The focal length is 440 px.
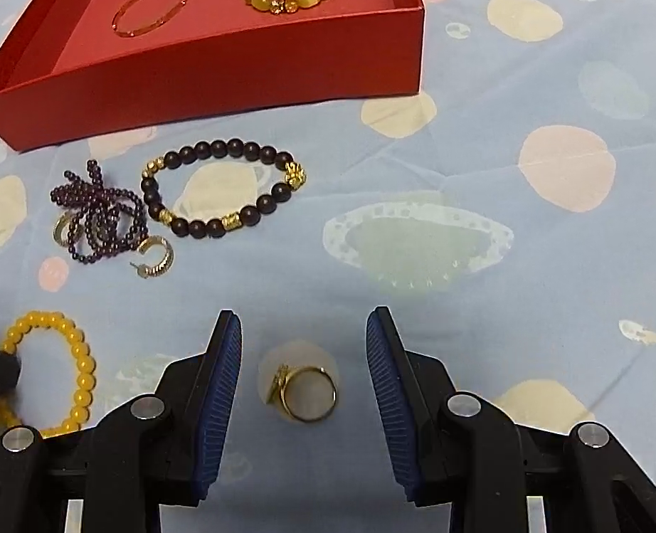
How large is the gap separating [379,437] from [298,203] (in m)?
0.10

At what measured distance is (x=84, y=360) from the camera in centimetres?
16.4

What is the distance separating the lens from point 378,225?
0.17 m

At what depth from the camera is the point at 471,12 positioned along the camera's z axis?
211mm

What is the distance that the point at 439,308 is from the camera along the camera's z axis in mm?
157

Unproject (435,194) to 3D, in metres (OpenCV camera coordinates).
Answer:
(0.044, -0.028, 0.174)

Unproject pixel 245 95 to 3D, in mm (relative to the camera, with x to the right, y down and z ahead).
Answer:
(-38, -78, 189)

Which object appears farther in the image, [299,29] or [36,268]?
[36,268]

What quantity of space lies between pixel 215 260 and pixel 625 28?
26.9 cm

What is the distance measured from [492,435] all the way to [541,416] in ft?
0.27

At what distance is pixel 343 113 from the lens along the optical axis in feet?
0.64

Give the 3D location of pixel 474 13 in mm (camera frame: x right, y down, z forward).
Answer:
(86, -140, 210)

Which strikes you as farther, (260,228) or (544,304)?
(260,228)

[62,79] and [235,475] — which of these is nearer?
[235,475]

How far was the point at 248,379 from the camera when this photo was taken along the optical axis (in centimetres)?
15.7

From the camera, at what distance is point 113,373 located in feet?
0.53

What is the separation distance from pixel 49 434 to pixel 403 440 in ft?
0.51

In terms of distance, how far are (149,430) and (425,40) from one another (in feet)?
0.71

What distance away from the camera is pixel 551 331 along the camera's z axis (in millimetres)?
148

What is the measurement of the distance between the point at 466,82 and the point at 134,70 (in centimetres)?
15.6

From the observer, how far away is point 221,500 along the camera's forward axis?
140 mm
